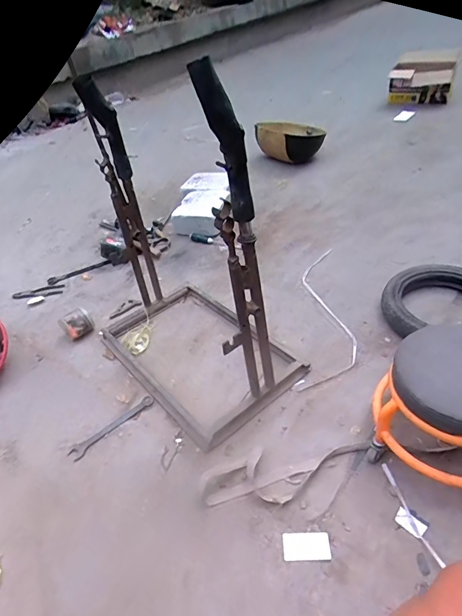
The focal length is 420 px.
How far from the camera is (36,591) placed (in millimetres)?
807

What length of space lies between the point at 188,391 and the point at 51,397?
0.383 m

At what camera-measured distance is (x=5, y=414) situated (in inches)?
44.63

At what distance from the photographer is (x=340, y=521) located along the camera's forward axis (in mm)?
846

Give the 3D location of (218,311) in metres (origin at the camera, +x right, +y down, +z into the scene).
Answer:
(-0.038, 0.011, 1.322)

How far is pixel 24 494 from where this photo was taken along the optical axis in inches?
37.66

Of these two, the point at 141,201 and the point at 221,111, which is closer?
the point at 221,111

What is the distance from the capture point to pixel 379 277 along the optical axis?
1401mm

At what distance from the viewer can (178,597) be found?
29.97 inches

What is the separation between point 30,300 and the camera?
1457 millimetres

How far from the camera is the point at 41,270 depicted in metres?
1.596

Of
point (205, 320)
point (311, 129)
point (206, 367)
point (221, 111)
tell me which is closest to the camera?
point (221, 111)

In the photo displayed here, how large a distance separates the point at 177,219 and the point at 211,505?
107.1 cm

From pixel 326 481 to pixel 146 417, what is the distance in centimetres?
46.8

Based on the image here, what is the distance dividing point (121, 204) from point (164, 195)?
0.728 m

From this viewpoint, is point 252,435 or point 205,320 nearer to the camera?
point 252,435

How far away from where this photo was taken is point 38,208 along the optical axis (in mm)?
1961

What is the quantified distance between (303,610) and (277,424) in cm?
37.6

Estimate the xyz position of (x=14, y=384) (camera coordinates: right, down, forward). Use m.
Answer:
(-0.621, 0.219, 1.208)

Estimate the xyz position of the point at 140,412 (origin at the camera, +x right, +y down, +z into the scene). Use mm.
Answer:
(-236, 271, 1095)

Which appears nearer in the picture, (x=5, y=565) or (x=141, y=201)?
(x=5, y=565)

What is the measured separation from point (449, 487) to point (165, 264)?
1084 millimetres

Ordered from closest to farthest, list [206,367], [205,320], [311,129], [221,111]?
[221,111] → [206,367] → [205,320] → [311,129]
